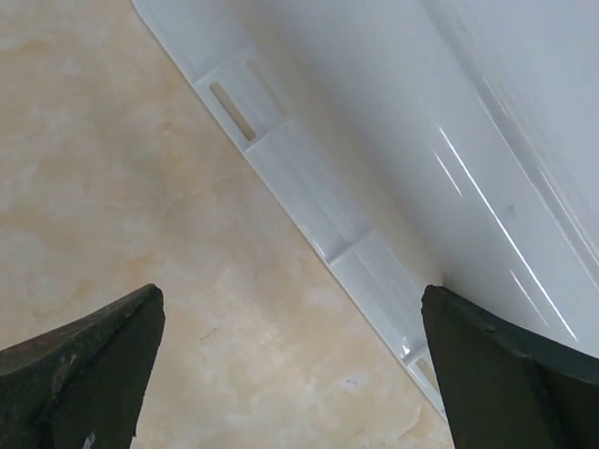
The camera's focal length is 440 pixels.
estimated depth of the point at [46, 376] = 8.0 cm
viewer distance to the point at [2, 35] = 23.8 cm
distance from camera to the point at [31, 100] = 24.2 cm
